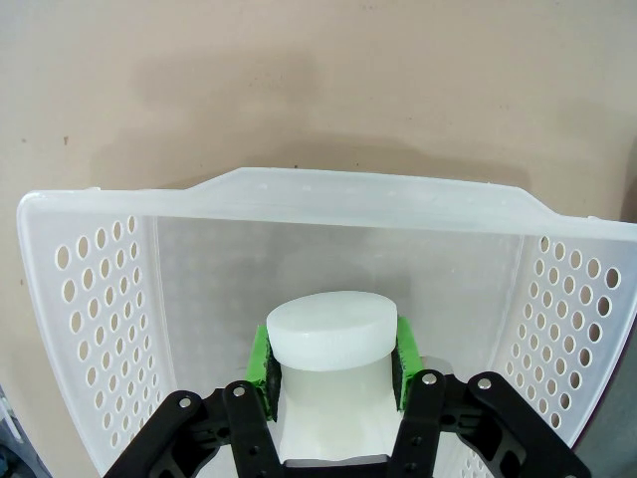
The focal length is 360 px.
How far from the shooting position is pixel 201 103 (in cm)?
14.5

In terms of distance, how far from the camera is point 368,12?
13.5cm

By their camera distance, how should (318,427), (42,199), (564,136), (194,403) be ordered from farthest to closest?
(564,136) → (318,427) → (194,403) → (42,199)

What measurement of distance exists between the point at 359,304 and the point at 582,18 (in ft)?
0.645

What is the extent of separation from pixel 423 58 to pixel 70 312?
0.567ft

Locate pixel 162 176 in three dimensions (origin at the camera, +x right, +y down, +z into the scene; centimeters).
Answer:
(-7.2, -3.1, 15.4)

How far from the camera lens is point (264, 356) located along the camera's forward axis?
0.410ft

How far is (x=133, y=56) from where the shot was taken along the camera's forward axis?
0.137 meters

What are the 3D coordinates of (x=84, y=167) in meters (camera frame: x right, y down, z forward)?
(-0.117, -0.038, 0.151)

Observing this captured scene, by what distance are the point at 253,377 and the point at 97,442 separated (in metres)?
0.075

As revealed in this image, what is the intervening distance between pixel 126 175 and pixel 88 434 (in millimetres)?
117

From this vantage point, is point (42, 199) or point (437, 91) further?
point (437, 91)

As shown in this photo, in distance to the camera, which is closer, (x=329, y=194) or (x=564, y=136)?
(x=329, y=194)

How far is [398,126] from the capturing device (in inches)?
5.91

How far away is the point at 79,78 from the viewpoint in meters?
0.138

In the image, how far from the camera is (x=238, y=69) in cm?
14.1

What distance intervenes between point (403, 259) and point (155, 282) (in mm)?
121

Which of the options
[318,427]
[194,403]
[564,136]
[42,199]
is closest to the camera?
[42,199]

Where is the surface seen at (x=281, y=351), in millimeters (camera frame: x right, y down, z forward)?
(-14, 39, 128)

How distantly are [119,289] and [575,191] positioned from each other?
0.755ft

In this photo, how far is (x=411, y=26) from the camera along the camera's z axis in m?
0.136

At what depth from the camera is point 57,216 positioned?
0.299ft
